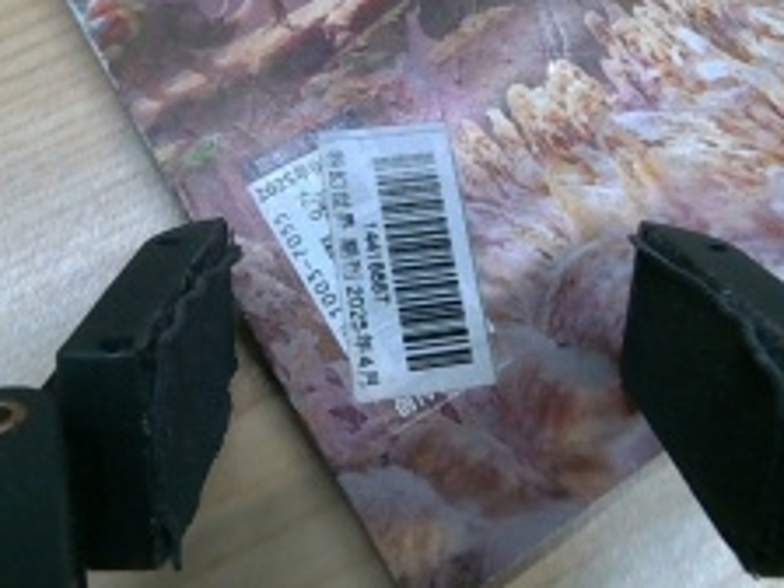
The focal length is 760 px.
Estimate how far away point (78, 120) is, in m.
0.117
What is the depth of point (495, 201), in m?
0.112
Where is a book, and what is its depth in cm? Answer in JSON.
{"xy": [484, 36], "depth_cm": 12.2}
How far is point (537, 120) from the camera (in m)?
0.117
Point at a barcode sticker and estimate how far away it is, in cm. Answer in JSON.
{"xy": [404, 267], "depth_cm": 10.7}
